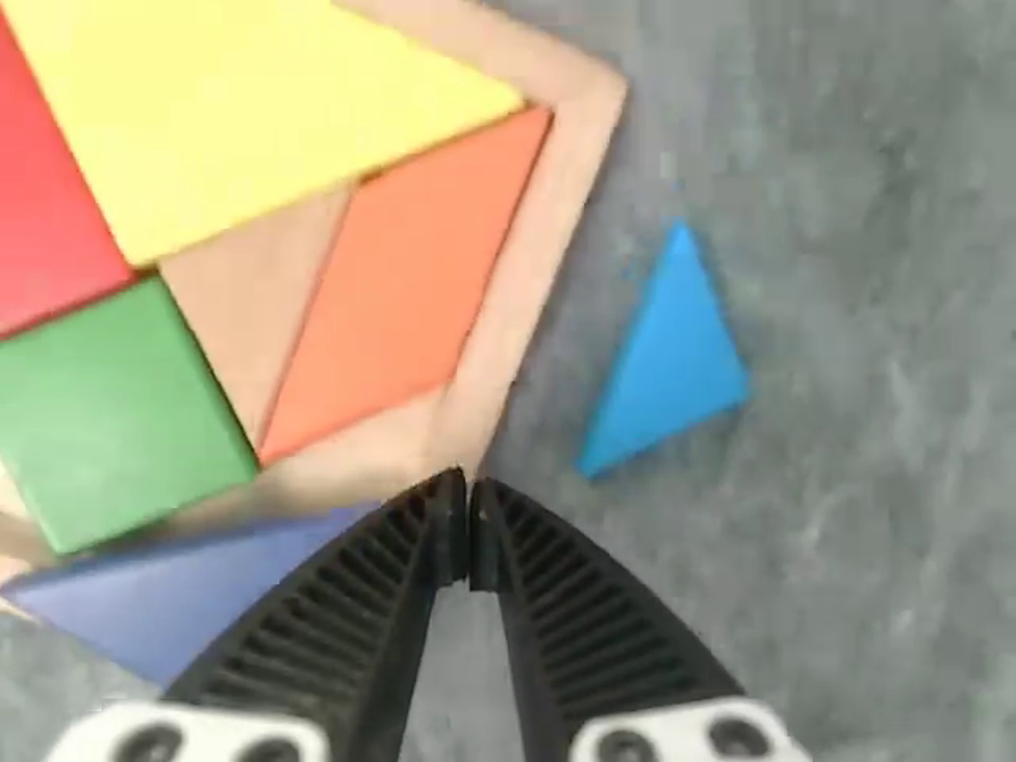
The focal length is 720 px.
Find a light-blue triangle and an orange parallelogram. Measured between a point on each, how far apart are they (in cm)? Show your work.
Light-blue triangle: pixel (667, 357), depth ~ 12.8 cm
Orange parallelogram: pixel (411, 284), depth ~ 11.9 cm
Difference in the image plane ~ 4.6 cm
Depth difference = 12.8 - 11.9 = 0.9 cm
Straight-line distance = sqrt(difference in the image plane**2 + depth difference**2) = sqrt(4.6**2 + 0.9**2) = 4.7 cm
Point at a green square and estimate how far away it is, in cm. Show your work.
Pixel: (113, 413)
Opposite edges: (65, 316), (154, 518)
Apparent size = sqrt((154 - 65)**2 + (518 - 316)**2) = 221 px
Real size ~ 3.5 cm
Distance = focal length * real size / apparent size = 720 * 3.5 / 221 = 11.4 cm
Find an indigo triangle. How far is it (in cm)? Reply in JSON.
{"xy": [177, 588], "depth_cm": 11.7}
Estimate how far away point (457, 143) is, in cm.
11.8
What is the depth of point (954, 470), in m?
0.143
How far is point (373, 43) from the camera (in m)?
0.114
